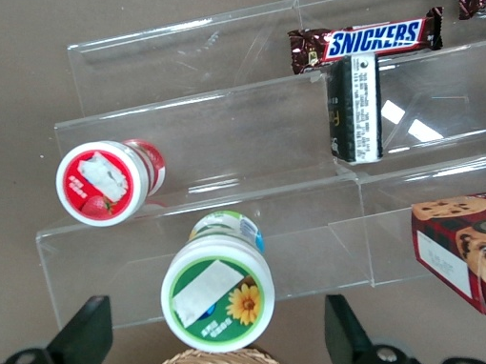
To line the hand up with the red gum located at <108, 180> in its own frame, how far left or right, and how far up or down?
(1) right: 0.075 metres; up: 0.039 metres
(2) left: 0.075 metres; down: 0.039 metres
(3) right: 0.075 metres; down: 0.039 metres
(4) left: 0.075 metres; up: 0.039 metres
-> 4
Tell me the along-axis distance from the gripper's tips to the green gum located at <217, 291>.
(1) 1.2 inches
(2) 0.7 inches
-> 2
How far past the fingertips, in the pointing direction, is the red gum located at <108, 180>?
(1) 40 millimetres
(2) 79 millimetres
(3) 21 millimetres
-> 2
